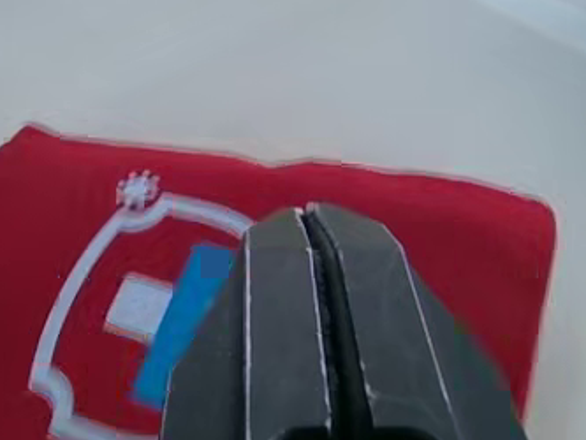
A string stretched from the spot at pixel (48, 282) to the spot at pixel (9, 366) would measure 1 in.
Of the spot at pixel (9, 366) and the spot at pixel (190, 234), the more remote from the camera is the spot at pixel (190, 234).
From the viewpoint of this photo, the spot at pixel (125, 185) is 8 in away.
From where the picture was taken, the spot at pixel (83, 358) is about 7 in away.
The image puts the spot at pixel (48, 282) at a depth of 7 in.
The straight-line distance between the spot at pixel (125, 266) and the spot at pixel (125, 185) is 1 in.
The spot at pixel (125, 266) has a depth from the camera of 8 in.
